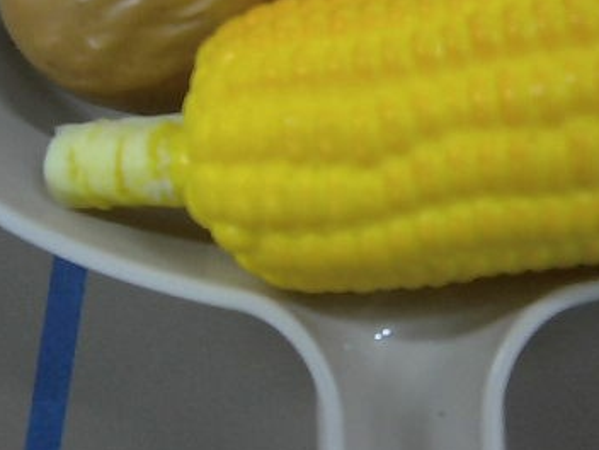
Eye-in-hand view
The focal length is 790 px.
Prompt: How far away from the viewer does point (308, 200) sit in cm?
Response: 10.9

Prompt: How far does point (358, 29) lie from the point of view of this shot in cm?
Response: 11.0

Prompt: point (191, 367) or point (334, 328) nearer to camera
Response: point (334, 328)

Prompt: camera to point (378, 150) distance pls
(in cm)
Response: 10.5

